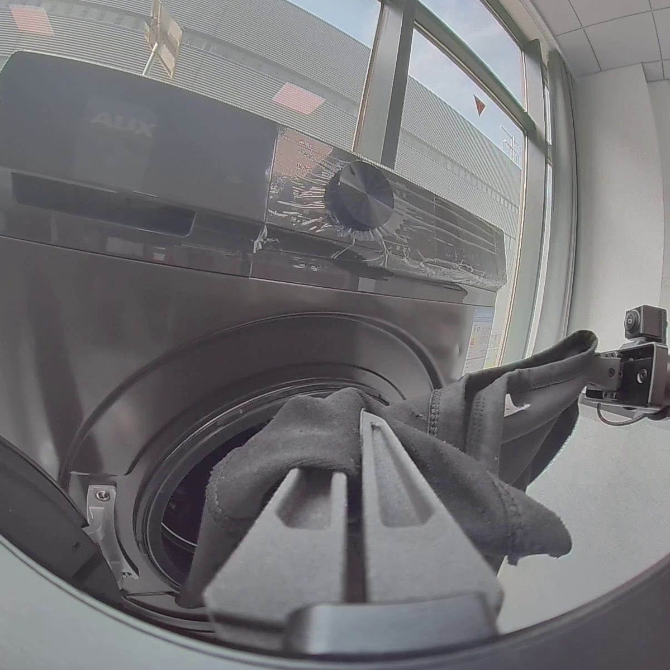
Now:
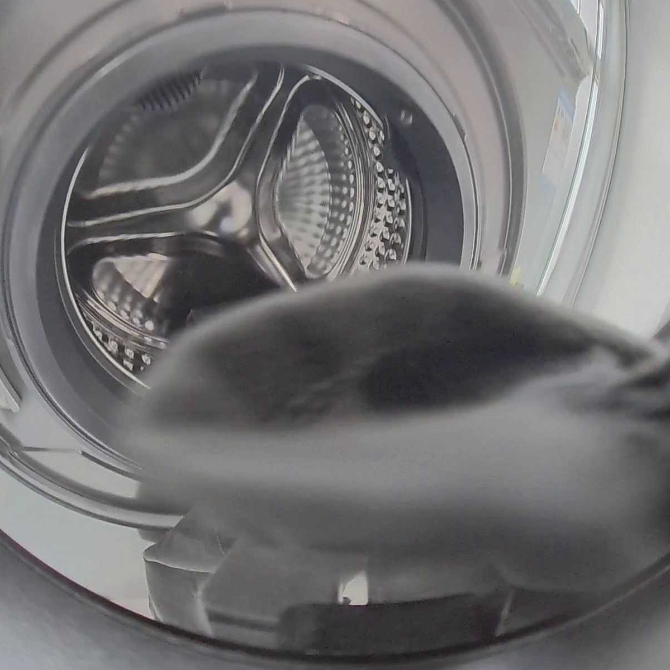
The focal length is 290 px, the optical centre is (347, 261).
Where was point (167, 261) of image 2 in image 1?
hidden
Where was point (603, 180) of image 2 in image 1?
[568, 261]
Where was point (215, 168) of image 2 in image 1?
hidden
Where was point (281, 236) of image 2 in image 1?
hidden
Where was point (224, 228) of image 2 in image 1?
hidden
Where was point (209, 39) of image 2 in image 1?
[235, 428]
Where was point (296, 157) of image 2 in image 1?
hidden
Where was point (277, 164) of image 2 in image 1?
hidden
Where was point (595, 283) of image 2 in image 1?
hidden
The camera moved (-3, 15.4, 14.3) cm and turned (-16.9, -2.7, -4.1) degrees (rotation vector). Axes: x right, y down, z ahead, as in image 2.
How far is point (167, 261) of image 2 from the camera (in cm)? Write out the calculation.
In image 1: hidden, so can't triangulate
Depth ≈ 38.0 cm
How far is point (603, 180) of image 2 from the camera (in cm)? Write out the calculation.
In image 1: (568, 261)
Lens distortion: too large to triangulate
Depth ≈ 153.7 cm
